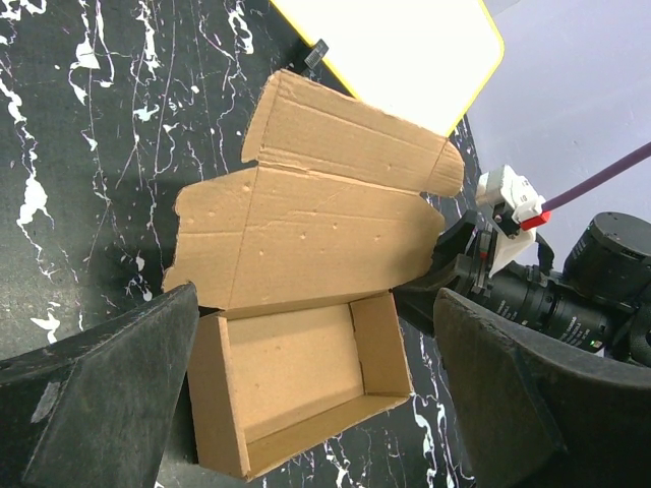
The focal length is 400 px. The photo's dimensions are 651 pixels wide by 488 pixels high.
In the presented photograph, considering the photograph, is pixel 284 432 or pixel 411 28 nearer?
pixel 284 432

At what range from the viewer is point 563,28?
71.1 centimetres

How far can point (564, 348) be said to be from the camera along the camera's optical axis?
89 mm

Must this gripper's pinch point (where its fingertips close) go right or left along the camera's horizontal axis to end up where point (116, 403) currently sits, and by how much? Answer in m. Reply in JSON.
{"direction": "left", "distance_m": 0.044}

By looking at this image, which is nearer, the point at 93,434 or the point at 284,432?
the point at 93,434

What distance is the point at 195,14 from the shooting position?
342 millimetres

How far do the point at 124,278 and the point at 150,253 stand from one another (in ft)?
0.077

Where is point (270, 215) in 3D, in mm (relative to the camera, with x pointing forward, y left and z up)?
(233, 28, 18)

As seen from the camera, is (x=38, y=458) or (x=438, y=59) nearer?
(x=38, y=458)

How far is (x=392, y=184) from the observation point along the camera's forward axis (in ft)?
0.987

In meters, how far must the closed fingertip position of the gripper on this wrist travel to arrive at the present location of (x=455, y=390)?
0.058

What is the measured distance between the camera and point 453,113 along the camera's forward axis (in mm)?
519

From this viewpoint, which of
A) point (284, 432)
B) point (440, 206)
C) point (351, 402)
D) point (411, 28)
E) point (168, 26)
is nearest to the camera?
point (284, 432)

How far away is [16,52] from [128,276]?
5.83 inches

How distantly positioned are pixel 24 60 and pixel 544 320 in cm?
41.7

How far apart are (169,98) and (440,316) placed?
26.7 centimetres

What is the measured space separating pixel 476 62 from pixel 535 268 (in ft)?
1.011

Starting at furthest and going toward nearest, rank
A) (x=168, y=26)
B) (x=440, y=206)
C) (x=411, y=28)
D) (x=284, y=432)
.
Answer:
1. (x=440, y=206)
2. (x=411, y=28)
3. (x=168, y=26)
4. (x=284, y=432)

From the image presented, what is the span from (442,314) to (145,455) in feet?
0.327

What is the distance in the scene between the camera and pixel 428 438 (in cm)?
44.2

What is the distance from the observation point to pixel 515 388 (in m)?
0.086

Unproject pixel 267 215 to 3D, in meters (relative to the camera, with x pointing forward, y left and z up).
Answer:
(0.231, 0.030, 0.018)

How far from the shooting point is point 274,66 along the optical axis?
400mm

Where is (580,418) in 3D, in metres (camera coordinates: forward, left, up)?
(0.065, -0.043, -0.028)

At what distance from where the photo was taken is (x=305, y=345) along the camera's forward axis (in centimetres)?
34.2

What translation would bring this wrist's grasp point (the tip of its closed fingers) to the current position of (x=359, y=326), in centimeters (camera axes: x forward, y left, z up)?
(23.7, -4.2, -5.9)

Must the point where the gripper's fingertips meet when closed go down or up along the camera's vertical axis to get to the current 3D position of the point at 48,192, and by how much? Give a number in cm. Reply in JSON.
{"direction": "up", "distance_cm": 5.0}
